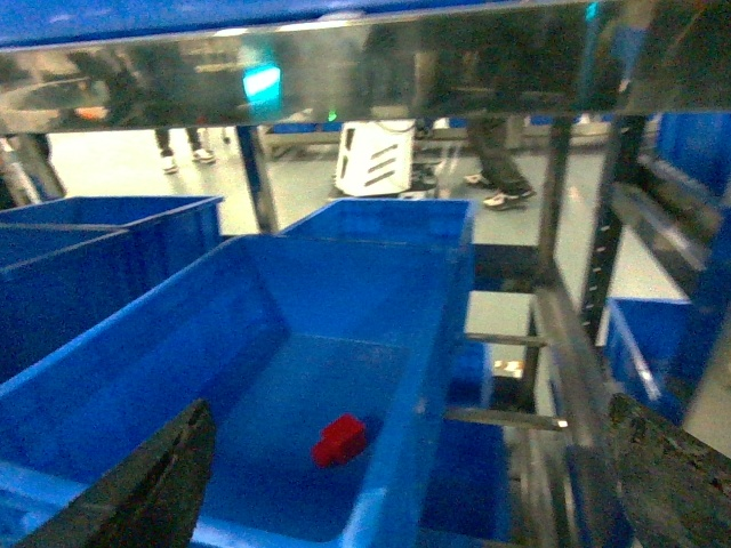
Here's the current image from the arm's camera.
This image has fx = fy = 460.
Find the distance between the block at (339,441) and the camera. around 0.469 m
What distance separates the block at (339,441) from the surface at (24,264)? around 0.529 m
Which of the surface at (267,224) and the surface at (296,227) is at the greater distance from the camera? the surface at (267,224)
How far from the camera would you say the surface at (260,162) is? around 1.075 m
